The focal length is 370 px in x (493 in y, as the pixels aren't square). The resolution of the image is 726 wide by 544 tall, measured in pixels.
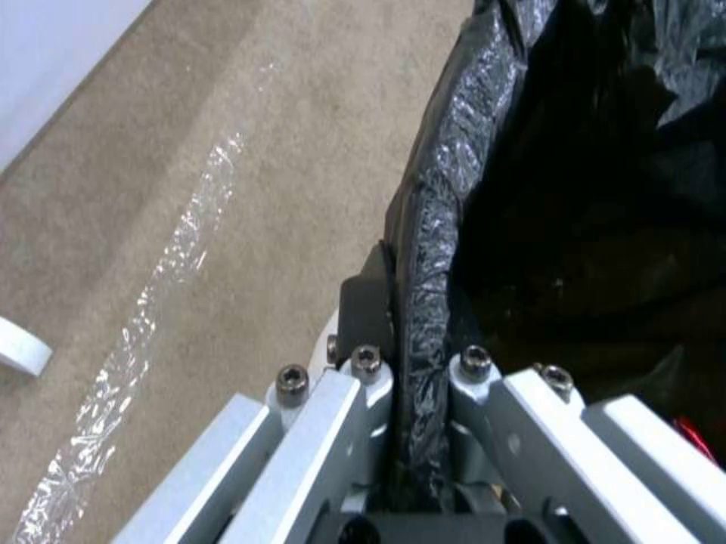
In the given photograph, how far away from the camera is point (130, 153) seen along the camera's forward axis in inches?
20.93

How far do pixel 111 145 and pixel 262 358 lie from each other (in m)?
0.318

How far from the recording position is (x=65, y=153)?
1.627 feet

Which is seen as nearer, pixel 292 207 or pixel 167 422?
pixel 167 422

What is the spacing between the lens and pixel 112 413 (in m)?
0.417

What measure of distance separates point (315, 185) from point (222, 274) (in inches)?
7.93

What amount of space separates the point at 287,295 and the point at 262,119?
25.5 centimetres

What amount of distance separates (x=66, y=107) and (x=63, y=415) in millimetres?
322

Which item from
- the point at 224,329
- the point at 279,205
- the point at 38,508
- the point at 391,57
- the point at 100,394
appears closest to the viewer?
the point at 38,508

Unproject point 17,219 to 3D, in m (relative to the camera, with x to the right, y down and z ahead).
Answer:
(-0.423, -0.047, 0.448)

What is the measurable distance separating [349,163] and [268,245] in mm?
208

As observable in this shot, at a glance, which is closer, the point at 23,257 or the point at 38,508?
the point at 38,508

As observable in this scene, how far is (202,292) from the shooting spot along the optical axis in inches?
19.81

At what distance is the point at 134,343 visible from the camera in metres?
0.450

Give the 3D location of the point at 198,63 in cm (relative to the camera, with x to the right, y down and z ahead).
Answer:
(-28.3, -26.9, 63.3)

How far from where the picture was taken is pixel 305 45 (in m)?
0.751

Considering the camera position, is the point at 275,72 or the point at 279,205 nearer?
the point at 279,205

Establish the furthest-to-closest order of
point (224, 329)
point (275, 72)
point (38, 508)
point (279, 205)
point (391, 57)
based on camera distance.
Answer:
point (391, 57), point (275, 72), point (279, 205), point (224, 329), point (38, 508)

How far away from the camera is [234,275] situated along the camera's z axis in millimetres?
528

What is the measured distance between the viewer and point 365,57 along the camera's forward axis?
811mm

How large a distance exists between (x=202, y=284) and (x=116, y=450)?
0.177m

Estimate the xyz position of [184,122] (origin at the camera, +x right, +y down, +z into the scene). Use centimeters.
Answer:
(-28.3, -17.6, 58.2)

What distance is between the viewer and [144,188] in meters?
0.522
